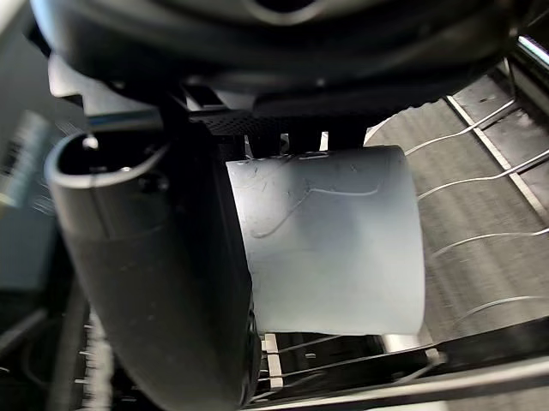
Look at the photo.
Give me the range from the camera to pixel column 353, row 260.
approx. 8.2 cm
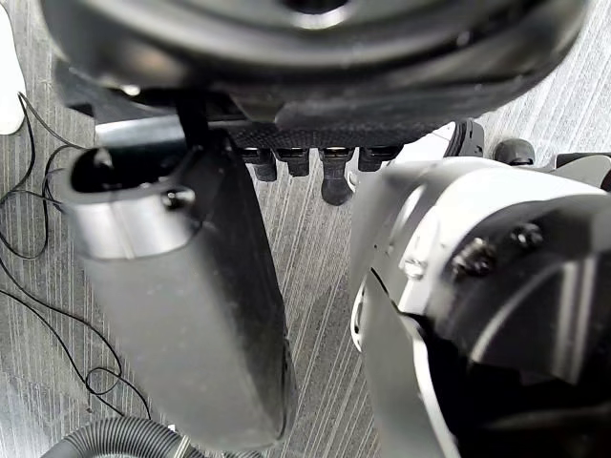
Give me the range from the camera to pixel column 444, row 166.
approx. 13.3 cm
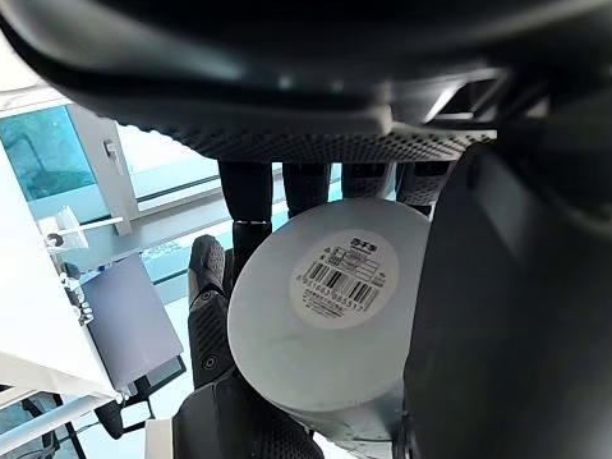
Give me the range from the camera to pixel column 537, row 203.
approx. 4.5 cm
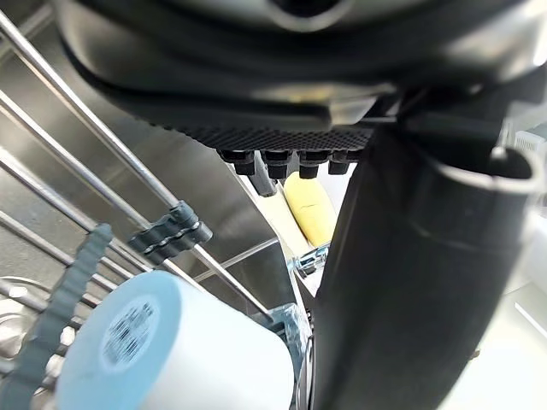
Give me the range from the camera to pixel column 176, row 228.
approx. 20.1 cm
